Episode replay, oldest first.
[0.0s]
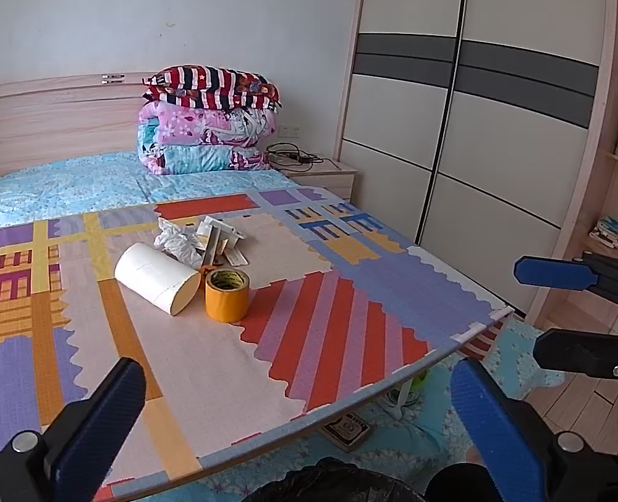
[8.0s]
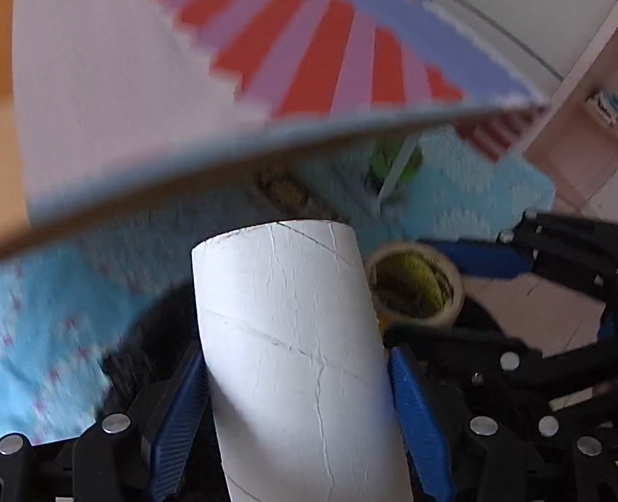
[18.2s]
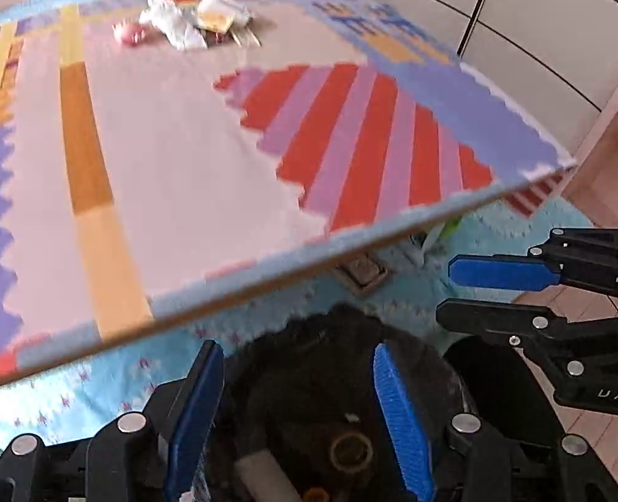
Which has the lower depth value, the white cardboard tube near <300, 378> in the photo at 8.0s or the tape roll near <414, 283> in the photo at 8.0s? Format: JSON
{"estimate": "white cardboard tube"}
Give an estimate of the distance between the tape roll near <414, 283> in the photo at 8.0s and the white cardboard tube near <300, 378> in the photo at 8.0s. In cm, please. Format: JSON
{"estimate_cm": 9.7}
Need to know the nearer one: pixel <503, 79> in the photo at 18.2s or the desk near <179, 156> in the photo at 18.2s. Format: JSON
{"estimate": "desk near <179, 156> in the photo at 18.2s"}
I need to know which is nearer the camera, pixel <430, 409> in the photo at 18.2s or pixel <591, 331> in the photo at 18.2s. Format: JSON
{"estimate": "pixel <430, 409> in the photo at 18.2s"}
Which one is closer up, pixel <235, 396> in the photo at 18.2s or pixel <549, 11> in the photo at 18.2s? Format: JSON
{"estimate": "pixel <235, 396> in the photo at 18.2s"}
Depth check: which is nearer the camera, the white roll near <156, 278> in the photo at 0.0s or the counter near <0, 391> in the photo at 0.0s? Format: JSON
{"estimate": "counter"}
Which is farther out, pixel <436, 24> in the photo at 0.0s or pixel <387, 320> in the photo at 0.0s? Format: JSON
{"estimate": "pixel <436, 24> in the photo at 0.0s"}
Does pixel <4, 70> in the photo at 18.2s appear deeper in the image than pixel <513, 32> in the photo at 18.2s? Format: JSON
{"estimate": false}
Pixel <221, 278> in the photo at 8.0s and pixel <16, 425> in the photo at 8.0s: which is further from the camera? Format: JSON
{"estimate": "pixel <16, 425> in the photo at 8.0s"}
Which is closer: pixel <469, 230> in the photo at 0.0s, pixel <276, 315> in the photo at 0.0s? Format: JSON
{"estimate": "pixel <276, 315> in the photo at 0.0s"}
